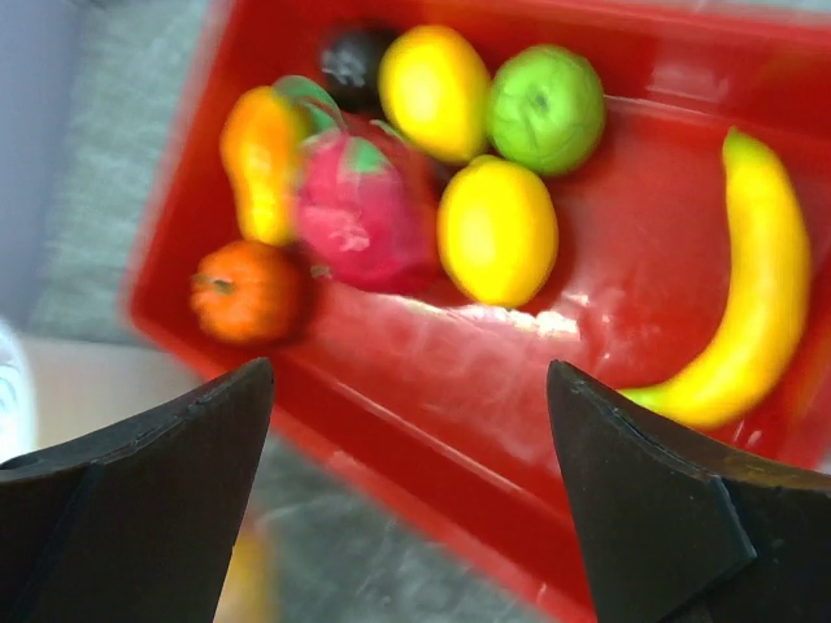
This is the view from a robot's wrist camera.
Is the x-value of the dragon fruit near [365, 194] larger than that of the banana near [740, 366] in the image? no
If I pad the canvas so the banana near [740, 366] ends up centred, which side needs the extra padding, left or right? right
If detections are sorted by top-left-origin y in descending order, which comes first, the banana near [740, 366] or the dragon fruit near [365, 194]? the banana
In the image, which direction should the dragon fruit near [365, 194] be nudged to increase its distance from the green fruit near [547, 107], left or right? left
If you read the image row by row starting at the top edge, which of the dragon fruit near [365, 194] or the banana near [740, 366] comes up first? the dragon fruit
